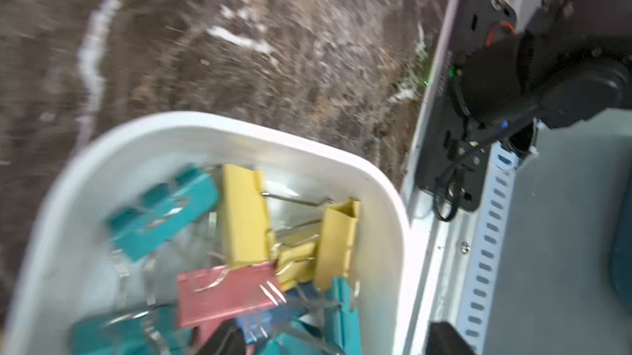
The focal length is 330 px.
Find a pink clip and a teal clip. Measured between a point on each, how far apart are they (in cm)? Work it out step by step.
Pink clip: pixel (247, 291), depth ≈ 17.0 cm
Teal clip: pixel (176, 202), depth ≈ 16.6 cm
Offset in the image plane ≈ 5.6 cm
Depth offset = 17.0 − 16.6 = 0.4 cm
Straight-line distance = √(offset in the image plane² + depth offset²) = √(5.6² + 0.4²) = 5.6 cm
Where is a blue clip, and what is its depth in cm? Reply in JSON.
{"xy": [98, 338], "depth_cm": 15.4}
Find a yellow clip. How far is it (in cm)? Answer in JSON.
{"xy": [341, 216], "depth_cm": 19.5}
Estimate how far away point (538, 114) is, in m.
0.22
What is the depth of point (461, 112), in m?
0.28
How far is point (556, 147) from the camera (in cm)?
36.6
